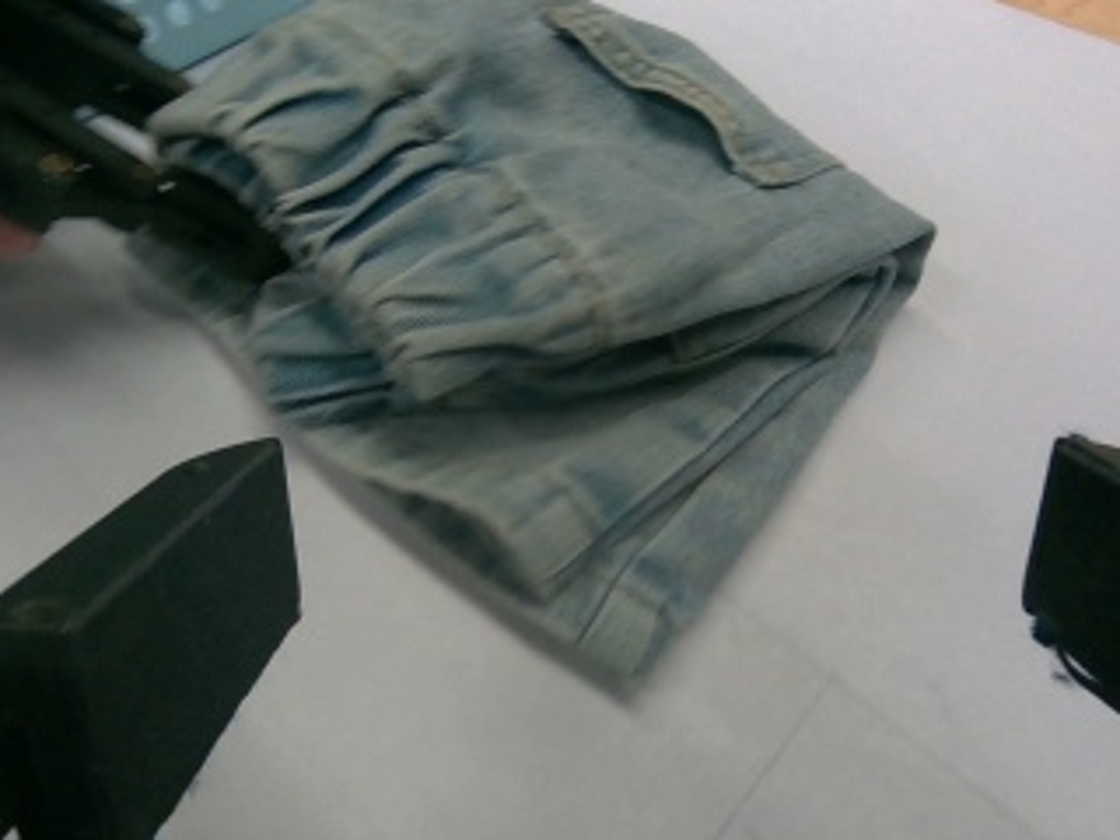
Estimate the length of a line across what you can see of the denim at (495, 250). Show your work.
Actual span ~ 18.6 cm
Edges: (238, 58), (793, 472)
Span in pixels = sqrt((793 - 238)**2 + (472 - 58)**2) = 692 px
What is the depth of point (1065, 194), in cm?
26.3
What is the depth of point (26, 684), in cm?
5.7
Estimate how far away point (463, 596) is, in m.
0.188
